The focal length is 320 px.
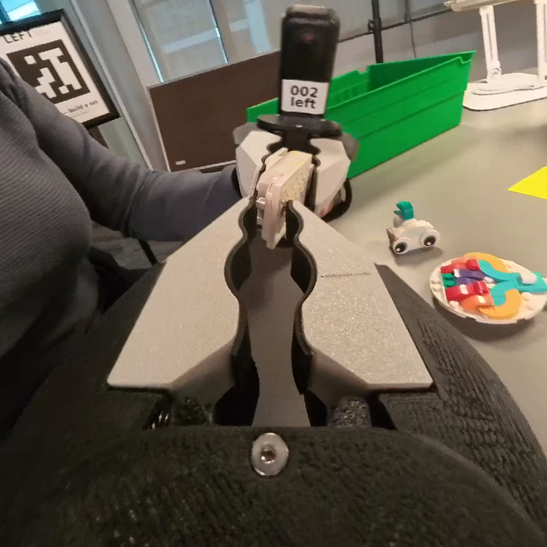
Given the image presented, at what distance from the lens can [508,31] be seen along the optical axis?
2.167m

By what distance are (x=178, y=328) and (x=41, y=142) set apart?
15.84 inches

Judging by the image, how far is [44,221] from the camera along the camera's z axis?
299 mm

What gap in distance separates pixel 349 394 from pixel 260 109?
536mm

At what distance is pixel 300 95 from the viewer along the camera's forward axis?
26.3cm

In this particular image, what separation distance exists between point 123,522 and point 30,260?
31.2cm

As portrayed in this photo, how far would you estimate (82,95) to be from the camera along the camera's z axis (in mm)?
925

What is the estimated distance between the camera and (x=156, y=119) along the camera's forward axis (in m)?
3.005

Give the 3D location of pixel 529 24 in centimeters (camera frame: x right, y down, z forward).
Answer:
(187.5, -182.9, 212.0)

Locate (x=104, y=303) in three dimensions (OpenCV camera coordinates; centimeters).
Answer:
(-22.9, 3.6, 44.3)

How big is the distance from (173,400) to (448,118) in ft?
1.824

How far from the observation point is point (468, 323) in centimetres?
20.9

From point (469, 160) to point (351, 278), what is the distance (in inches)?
15.31

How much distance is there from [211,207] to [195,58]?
318.0 centimetres

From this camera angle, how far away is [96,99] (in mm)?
949

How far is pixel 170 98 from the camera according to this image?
9.422ft

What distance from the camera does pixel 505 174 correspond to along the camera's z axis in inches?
13.26

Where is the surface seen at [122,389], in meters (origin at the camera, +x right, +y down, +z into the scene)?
(-0.030, 0.022, 0.067)
